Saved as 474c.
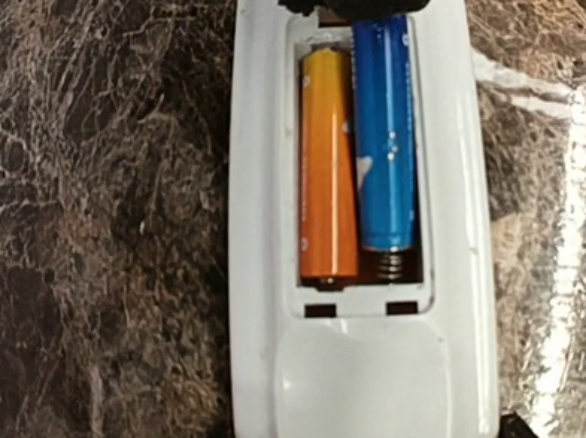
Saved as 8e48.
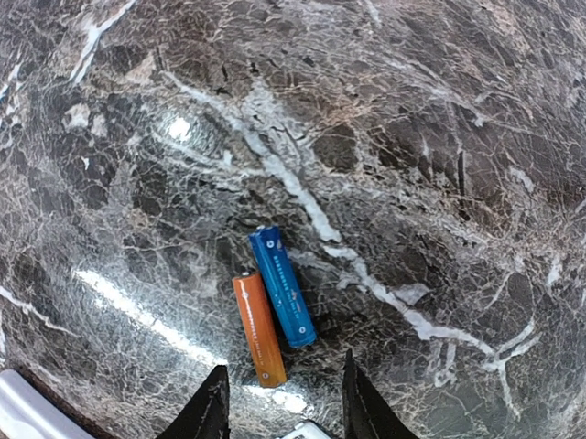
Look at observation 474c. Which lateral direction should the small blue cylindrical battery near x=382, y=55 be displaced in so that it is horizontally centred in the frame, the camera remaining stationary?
left
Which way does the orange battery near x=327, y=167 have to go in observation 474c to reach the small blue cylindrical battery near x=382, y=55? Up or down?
up
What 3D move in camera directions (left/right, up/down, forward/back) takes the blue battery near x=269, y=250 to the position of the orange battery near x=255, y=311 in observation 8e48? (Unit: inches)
left: 0.2 inches, down: 0.8 inches, forward: 0.1 inches
